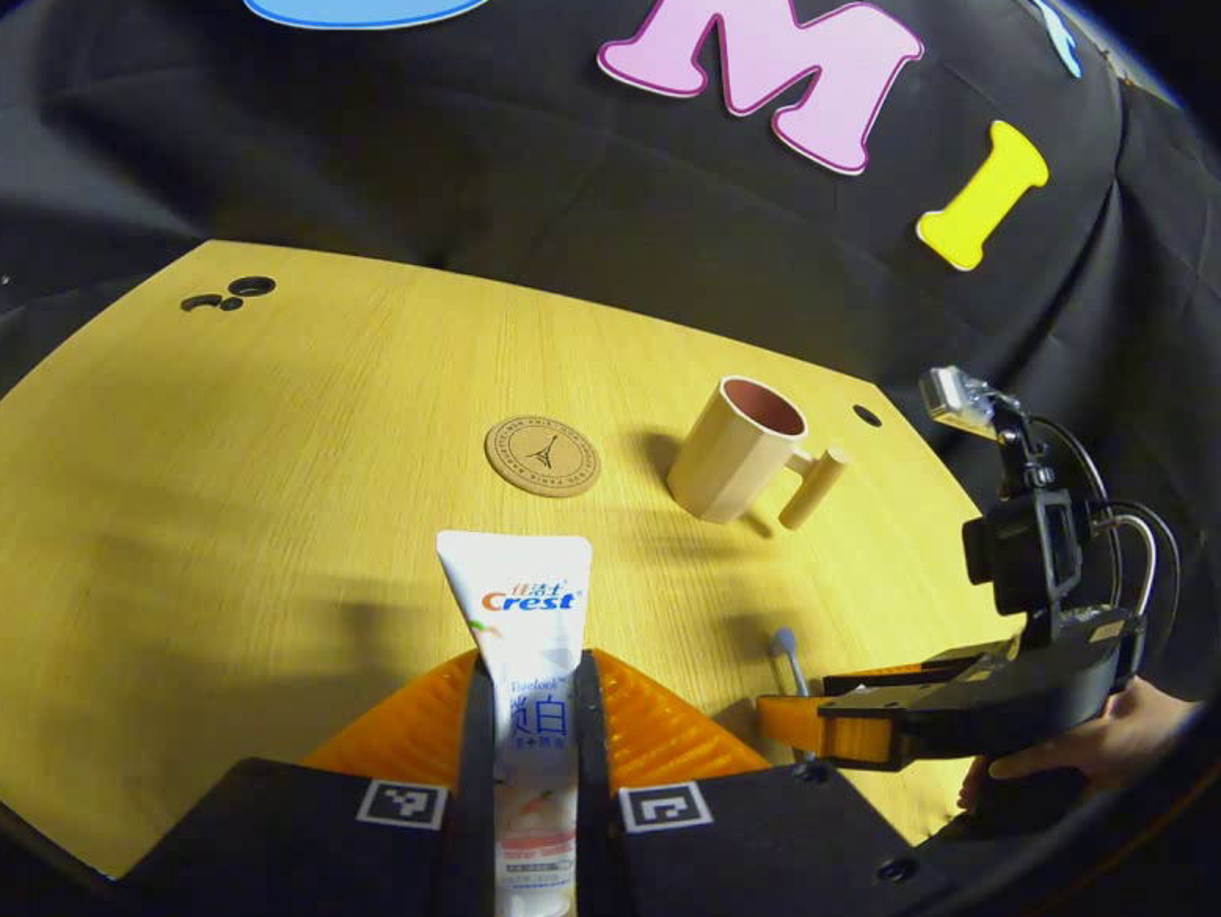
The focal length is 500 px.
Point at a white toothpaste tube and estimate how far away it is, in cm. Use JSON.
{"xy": [518, 578], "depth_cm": 12.1}
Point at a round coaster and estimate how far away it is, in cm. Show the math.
Position in the image: (539, 453)
Endpoints: (492, 430), (591, 480)
Apparent size = √((591 - 492)² + (480 - 430)²) = 111 px
Actual size ≈ 9.0 cm
Depth = focal length × actual size / apparent size = 500 × 9.0 / 111 = 40.5 cm
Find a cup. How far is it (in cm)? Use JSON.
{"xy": [749, 434], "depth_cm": 33.2}
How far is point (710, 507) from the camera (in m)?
0.383
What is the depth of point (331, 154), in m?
0.425
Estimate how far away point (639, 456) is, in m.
0.432
